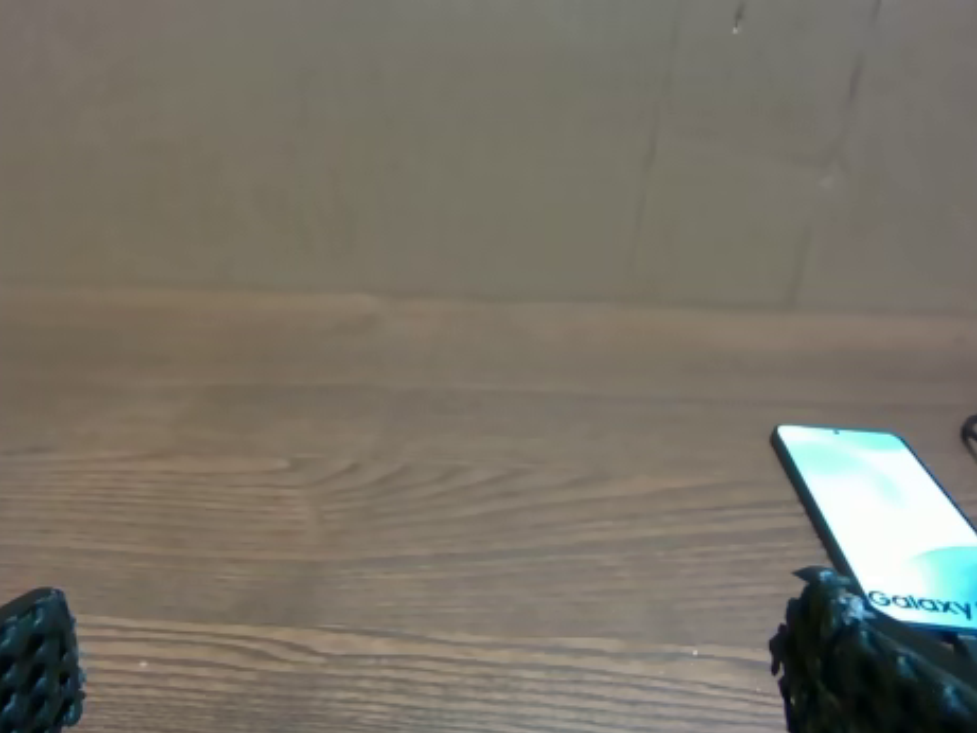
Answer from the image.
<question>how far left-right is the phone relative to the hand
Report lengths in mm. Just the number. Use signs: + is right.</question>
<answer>+246</answer>
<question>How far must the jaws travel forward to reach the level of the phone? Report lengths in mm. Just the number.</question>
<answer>202</answer>
